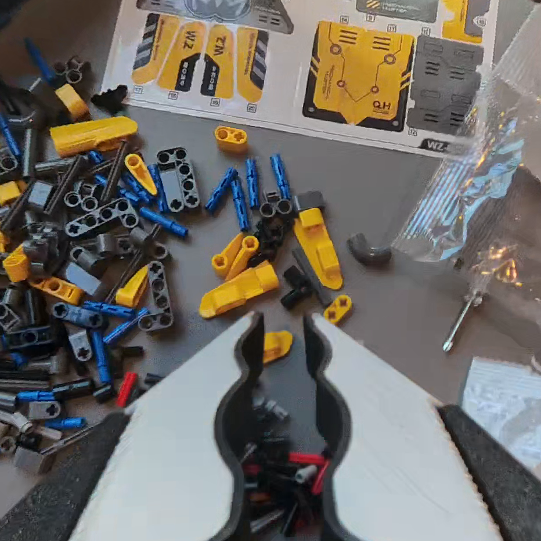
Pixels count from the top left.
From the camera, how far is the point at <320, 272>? Roughly 224 millimeters from the viewpoint.
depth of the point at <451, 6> The point at <451, 6> sits about 277 millimeters away.
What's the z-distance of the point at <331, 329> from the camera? Roughly 125 millimeters.
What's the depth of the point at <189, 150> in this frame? The point at <189, 150> sits about 248 millimeters away.
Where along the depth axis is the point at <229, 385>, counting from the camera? I'd estimate 100 millimeters.
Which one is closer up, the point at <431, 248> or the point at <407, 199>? The closer one is the point at <431, 248>.
